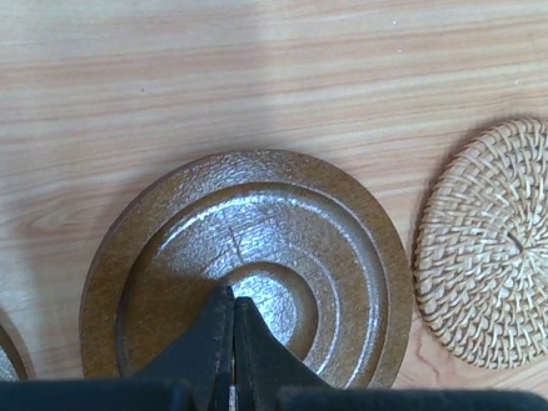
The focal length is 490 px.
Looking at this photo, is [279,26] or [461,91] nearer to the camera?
[279,26]

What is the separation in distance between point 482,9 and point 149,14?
12.1 cm

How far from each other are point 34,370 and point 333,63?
0.133m

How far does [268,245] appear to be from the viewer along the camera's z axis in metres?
0.148

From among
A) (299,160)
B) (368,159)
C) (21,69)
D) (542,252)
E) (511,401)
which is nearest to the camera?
(511,401)

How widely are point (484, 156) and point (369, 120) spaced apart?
4.8 cm

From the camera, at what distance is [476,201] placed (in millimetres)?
188

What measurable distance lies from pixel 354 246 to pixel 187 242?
0.054 m

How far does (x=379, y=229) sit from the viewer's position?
0.162 metres

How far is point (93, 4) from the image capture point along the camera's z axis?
134mm

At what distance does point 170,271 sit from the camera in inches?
5.44

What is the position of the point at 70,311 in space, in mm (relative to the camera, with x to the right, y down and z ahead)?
(-59, 31, 137)

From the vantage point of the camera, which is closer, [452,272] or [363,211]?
[363,211]

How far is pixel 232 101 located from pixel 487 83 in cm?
10.1

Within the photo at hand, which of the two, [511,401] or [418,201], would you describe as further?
[418,201]

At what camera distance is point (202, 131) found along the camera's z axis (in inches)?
5.87

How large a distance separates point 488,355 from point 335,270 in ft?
0.282

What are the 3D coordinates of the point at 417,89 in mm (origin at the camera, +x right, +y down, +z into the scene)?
(50, -41, 179)

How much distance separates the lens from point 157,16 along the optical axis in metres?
0.142

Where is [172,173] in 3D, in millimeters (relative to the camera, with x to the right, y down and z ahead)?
(-29, -9, 139)

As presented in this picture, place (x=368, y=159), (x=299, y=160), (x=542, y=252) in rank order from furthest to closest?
(x=542, y=252) > (x=368, y=159) > (x=299, y=160)

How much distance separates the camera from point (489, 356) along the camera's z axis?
0.197m

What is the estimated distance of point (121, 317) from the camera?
0.439 ft
